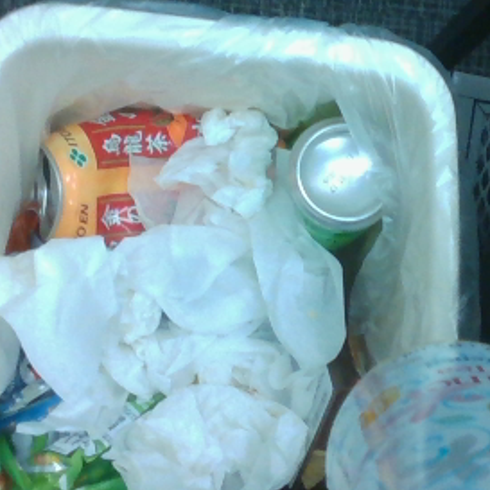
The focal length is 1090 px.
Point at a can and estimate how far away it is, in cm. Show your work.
Location: (338, 203)
Edges: (310, 128), (357, 237)
Size in the image = sqrt((357 - 310)^2 + (237 - 128)^2) = 119 px
Physical size ≈ 6.2 cm
Distance from the camera = focal length * physical size / size in the image = 1090 * 6.2 / 119 = 56.8 cm
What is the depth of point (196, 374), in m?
0.547
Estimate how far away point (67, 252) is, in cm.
49.5
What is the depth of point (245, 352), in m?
0.546
